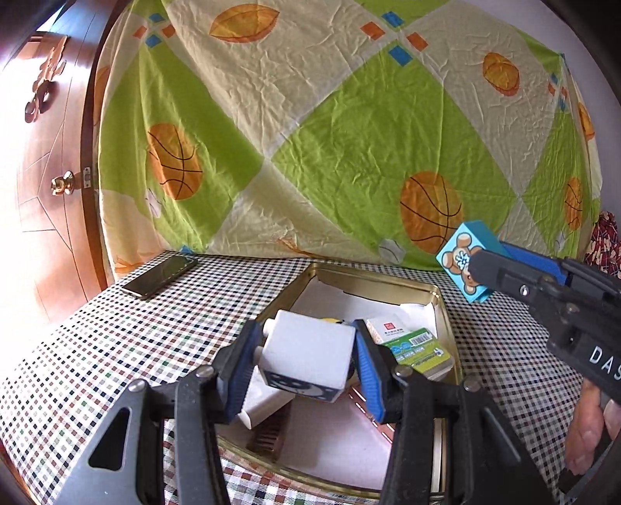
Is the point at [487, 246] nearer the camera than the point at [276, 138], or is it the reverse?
The point at [487, 246].

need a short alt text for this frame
A gripper holds a small white object above a gold-rimmed container on a checkered cloth.

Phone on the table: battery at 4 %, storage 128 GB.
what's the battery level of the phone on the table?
The phone's battery is at 4 %.

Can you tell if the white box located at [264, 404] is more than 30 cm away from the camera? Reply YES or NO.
NO.

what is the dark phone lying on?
the checkered cloth

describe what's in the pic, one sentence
Two black grippers with blue pads work over a checkered surface, in front of a green and cream sheet printed with balls and beside an open wooden door.

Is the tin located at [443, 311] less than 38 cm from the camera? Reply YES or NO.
YES.

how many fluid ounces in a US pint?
There are 16 US fluid ounces in a US pint.

